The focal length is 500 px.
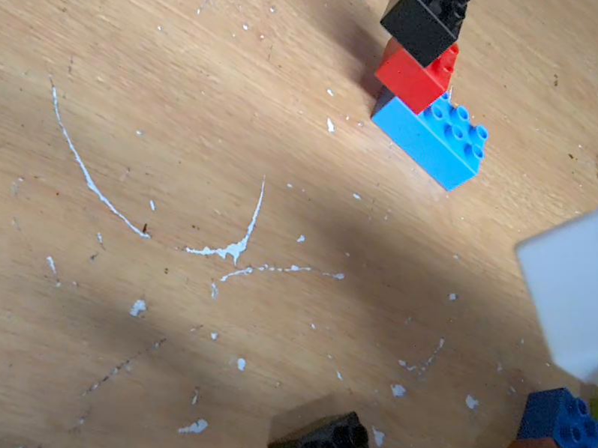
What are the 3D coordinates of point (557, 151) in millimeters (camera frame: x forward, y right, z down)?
(425, 183, -45)

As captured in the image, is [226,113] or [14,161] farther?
[226,113]

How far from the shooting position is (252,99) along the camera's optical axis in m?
0.255

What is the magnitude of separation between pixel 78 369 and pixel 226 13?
7.31 inches

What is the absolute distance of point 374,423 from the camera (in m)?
0.223

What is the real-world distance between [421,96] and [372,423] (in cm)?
16.1

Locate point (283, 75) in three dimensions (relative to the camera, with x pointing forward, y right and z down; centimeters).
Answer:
(27.7, -1.1, -7.0)

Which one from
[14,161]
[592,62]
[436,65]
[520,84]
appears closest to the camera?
[14,161]

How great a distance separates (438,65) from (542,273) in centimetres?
19.9

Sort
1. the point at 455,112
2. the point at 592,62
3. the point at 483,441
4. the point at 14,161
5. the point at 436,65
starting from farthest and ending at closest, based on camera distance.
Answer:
the point at 592,62, the point at 455,112, the point at 436,65, the point at 483,441, the point at 14,161

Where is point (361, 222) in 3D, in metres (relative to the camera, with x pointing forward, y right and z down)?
(0.268, 0.029, 0.001)

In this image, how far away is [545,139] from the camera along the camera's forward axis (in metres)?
0.421

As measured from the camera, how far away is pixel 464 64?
39.4 cm

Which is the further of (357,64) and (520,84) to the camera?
(520,84)

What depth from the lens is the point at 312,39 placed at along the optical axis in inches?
11.89

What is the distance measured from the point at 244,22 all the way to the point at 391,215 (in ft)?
0.394

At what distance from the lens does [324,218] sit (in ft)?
0.832

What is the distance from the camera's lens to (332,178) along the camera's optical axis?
268 mm

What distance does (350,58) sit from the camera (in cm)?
31.7

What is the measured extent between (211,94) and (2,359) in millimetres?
146

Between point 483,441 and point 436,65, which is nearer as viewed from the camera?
point 483,441

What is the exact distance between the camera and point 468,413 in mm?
261

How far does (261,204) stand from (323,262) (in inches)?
1.52
